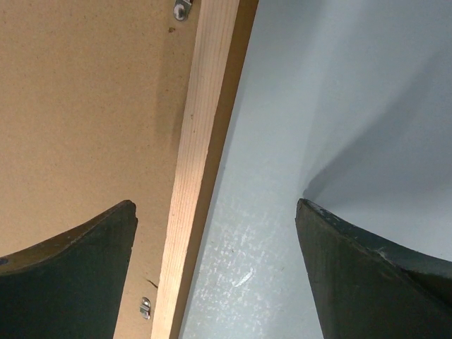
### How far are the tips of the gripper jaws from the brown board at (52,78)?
122 millimetres.

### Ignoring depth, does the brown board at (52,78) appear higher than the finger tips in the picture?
Yes.

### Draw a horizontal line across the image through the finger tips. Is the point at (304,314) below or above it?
Below.

